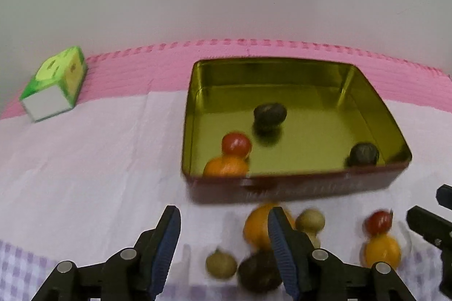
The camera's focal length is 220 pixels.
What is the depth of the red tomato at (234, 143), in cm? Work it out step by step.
Real size: about 3.1 cm
Opposite edges: (221, 140), (251, 147)
Size in pixels = sqrt((251 - 221)^2 + (147 - 140)^2) = 31 px
Depth = focal length * real size / size in pixels = 220 * 3.1 / 31 = 22.0 cm
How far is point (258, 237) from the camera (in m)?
0.166
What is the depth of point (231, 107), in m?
0.289
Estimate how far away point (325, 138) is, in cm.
25.5
